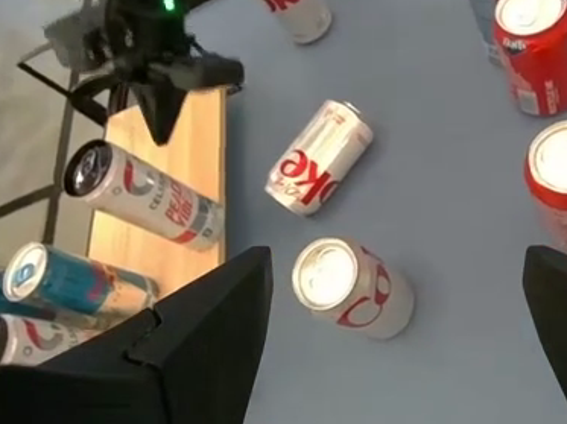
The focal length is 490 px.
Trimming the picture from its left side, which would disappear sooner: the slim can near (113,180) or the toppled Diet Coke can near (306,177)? the slim can
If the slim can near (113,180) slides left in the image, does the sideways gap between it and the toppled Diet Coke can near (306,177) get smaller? no
